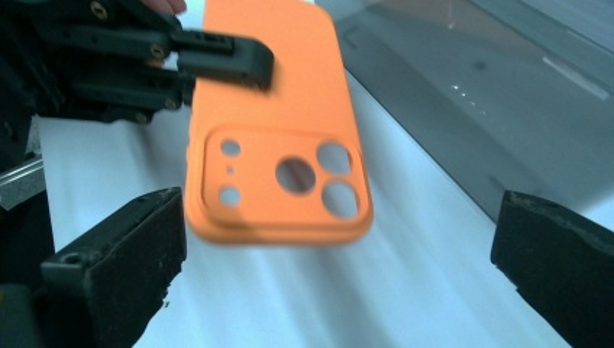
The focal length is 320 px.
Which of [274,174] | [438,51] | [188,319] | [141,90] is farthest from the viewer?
[438,51]

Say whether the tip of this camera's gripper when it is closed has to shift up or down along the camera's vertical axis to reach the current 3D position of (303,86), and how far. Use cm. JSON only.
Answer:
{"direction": "up", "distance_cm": 4.8}

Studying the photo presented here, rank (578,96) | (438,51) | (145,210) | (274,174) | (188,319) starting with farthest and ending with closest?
(438,51)
(578,96)
(188,319)
(274,174)
(145,210)

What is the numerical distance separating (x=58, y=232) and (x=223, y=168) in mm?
164

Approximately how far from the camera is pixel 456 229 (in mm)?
176

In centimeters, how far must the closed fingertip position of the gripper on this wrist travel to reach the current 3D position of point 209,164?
4.6

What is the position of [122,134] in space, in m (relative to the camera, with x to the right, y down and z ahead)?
(-0.143, -0.031, 0.242)

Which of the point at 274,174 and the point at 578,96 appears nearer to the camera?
the point at 274,174

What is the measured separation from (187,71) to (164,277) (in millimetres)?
92

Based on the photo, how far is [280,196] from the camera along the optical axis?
0.116 m

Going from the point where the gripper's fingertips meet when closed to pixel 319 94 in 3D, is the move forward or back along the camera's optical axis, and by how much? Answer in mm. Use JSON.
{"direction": "forward", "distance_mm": 37}

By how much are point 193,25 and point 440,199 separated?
26.6 centimetres

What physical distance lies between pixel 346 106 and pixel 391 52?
12.9cm

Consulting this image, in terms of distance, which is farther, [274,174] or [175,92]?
[175,92]

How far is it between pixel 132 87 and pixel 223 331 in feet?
0.424

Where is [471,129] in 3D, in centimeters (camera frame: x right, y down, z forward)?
(10.9, -2.9, 20.7)

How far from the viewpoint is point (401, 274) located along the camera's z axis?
0.549 feet

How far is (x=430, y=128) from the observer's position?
210 millimetres

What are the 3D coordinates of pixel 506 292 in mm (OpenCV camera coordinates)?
(100, 60, 157)

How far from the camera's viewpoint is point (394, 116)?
0.716 feet

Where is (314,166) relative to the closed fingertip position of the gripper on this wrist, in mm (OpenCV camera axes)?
(-5, -10, 15)

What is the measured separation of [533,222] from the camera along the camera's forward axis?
7.4 centimetres

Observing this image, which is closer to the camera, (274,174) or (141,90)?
(274,174)

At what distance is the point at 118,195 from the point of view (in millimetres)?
214

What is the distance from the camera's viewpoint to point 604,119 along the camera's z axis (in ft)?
0.653

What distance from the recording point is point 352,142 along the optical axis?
0.139 m

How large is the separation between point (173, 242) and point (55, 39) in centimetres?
10.7
